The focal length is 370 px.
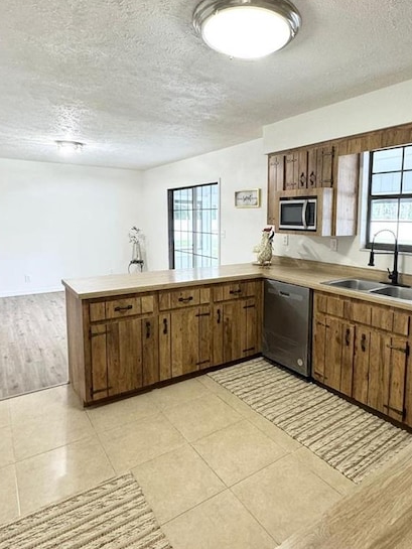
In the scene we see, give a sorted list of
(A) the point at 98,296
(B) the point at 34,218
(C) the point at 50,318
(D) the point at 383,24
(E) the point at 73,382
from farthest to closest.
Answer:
(B) the point at 34,218 → (C) the point at 50,318 → (E) the point at 73,382 → (A) the point at 98,296 → (D) the point at 383,24

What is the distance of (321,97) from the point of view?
118 inches

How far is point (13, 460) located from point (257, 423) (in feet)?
5.09

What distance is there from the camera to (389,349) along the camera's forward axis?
98.2 inches

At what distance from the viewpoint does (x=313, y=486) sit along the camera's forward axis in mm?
2059

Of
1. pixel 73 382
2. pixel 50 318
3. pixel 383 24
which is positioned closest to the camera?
pixel 383 24

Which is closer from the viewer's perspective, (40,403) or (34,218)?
(40,403)

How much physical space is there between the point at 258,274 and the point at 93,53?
2243 millimetres

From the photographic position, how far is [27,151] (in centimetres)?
603

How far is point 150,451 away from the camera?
2464 millimetres

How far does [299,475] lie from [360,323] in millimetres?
1145

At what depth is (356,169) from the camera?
127 inches

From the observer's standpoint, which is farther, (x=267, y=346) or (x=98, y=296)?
(x=267, y=346)

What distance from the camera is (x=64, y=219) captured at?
24.3ft

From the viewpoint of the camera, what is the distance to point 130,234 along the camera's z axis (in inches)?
322

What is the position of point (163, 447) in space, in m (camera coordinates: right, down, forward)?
(-0.25, 1.11, 2.49)

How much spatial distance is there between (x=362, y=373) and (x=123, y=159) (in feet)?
18.0

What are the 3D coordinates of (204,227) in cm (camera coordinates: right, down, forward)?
(2, -82, 627)

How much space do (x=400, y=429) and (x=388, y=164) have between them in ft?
7.16

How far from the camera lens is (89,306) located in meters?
2.87

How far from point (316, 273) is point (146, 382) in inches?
74.6

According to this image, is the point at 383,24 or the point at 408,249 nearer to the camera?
the point at 383,24

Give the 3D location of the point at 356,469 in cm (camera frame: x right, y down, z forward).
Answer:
(90, 115, 214)
